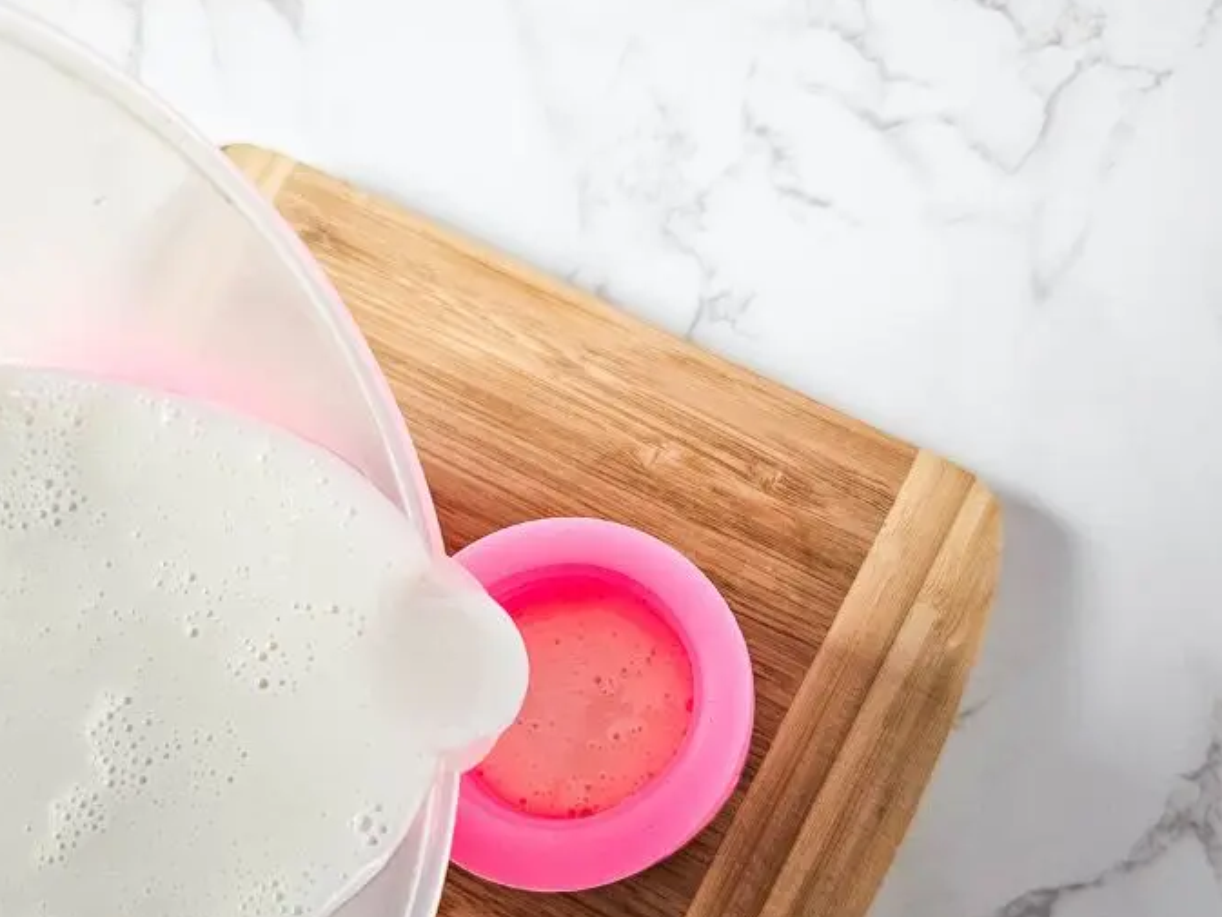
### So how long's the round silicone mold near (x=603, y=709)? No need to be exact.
0.07 m.

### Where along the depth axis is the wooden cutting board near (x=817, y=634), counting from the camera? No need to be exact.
0.50 m.

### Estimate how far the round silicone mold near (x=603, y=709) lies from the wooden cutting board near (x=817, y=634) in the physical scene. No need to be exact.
0.05 m.

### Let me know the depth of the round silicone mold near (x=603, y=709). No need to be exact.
0.49 m.

